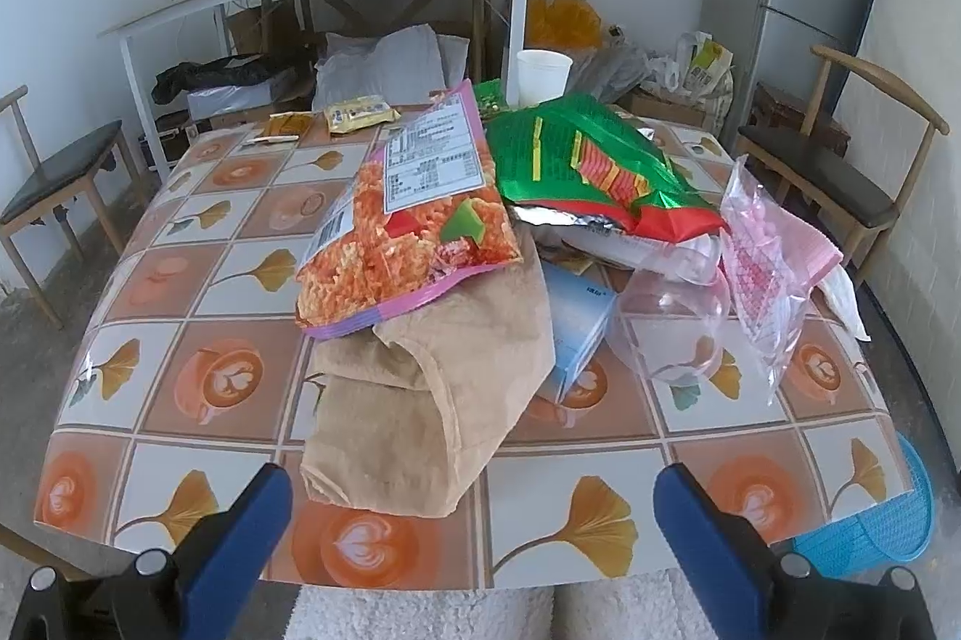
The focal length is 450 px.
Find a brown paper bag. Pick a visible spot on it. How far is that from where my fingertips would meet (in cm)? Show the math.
Where the fingertips would meet: pixel (467, 466), depth ≈ 13.1 cm
Brown paper bag: pixel (440, 398), depth ≈ 18.9 cm
Ahead = object depth − fingertip depth = 18.9 − 13.1 = 5.8 cm
Right of the fingertips ≈ -1.1 cm
Down from the fingertips ≈ -1.4 cm
Straight-line distance = √(ahead² + right² + down²) = √(5.8² + (-1.1)² + (-1.4)²) = 6.1 cm
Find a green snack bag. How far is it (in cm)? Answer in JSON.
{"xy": [585, 165], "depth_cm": 23.3}
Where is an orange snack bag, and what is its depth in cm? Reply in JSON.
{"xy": [411, 238], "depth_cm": 21.3}
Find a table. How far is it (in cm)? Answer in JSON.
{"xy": [106, 514], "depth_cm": 17.5}
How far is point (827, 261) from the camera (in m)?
0.278
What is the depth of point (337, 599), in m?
0.200
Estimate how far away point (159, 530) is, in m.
0.175
